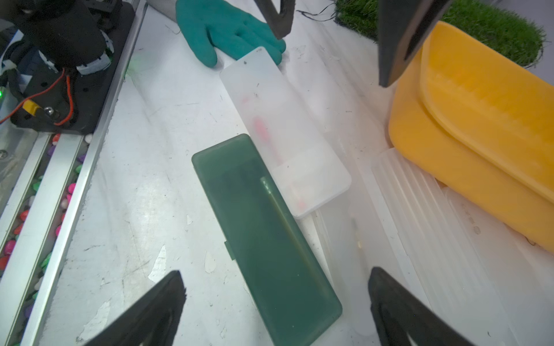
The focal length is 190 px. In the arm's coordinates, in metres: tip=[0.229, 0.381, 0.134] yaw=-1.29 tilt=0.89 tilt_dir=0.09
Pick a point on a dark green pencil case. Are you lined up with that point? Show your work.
Dark green pencil case: pixel (266, 240)
Where the gripper would land if it went straight down: (250, 269)
Error right in the image ≈ 0.014 m
Error up in the image ≈ 0.025 m
Image right, in the arm's axes = (cos(yaw), sin(yaw)) = (cos(-1.29), sin(-1.29)) = (0.277, -0.961)
Image up, in the arm's axes = (-sin(yaw), cos(yaw)) = (0.961, 0.277)
Move = error right × image right + error up × image up = 0.014 × (0.277, -0.961) + 0.025 × (0.961, 0.277) = (0.028, -0.007) m
New position = tip + move = (0.229, 0.381) + (0.028, -0.007) = (0.257, 0.374) m
Distance to move = √(0.028² + (-0.007)²) = 0.029 m
Lined up (within 0.02 m)? 0.029 ≥ 0.02, so no
